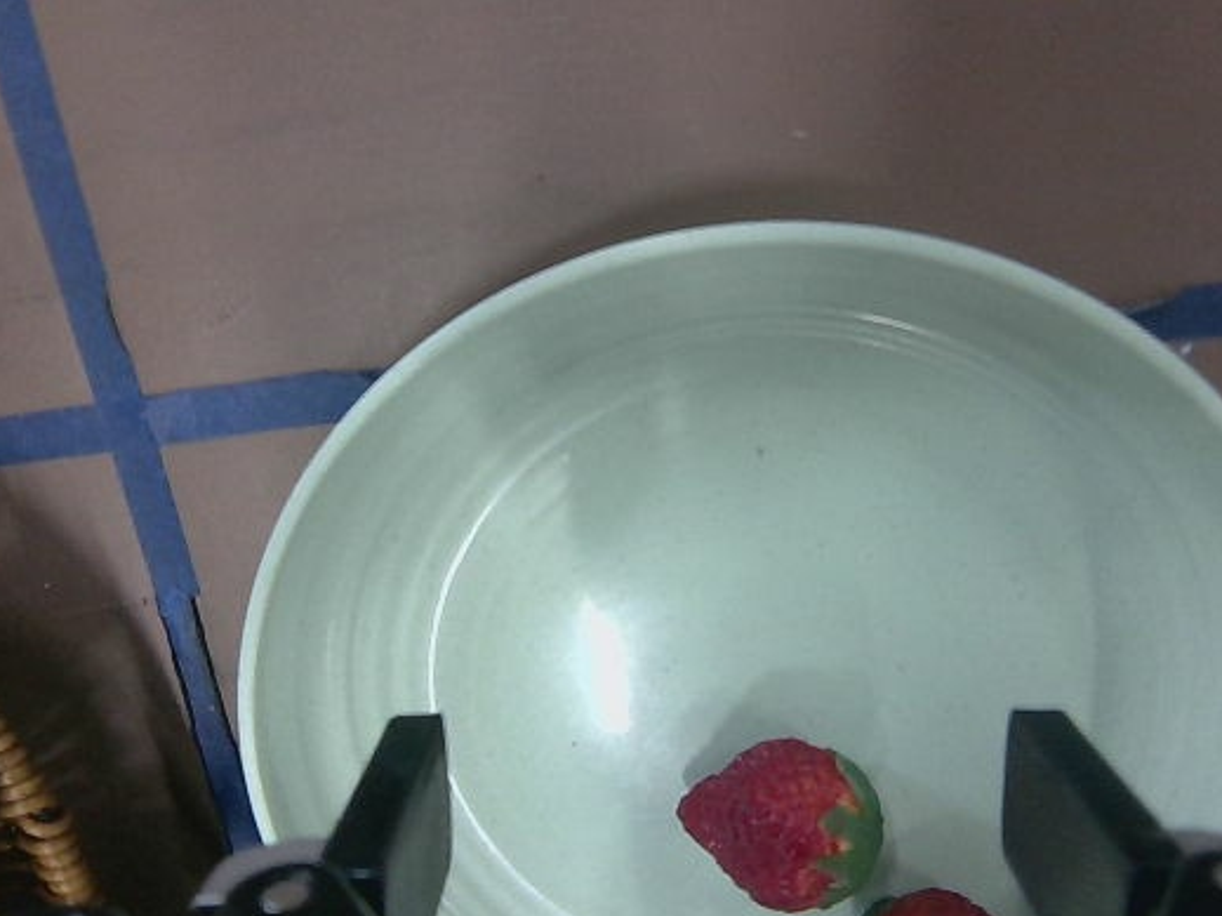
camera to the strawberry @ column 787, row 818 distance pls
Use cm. Approximately 20.1 centimetres
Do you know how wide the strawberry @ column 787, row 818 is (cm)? Approximately 3.2 centimetres
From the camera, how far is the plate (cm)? Approximately 20.3 centimetres
